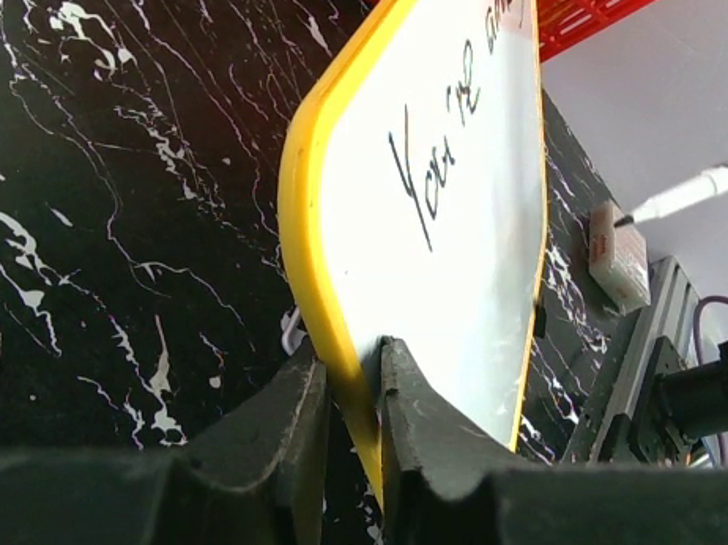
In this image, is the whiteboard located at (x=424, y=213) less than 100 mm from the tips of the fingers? yes
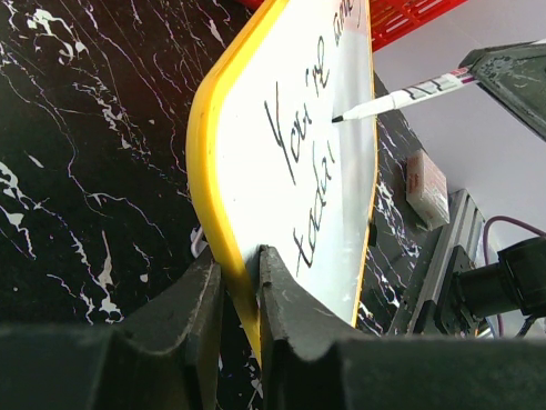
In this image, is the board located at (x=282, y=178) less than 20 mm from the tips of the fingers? no
